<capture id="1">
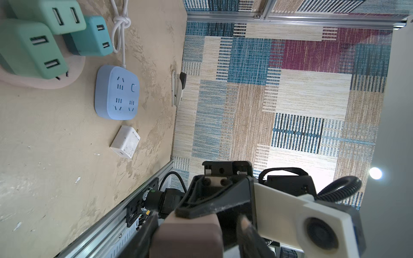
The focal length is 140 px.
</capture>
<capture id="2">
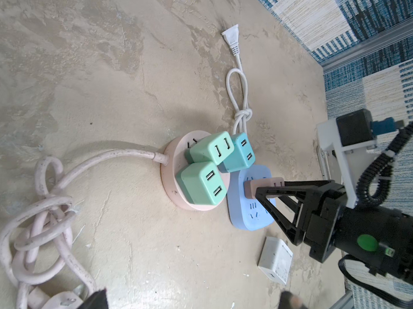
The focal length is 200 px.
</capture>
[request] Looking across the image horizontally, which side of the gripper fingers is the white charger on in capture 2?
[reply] right
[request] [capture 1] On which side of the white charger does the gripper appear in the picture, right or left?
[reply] right
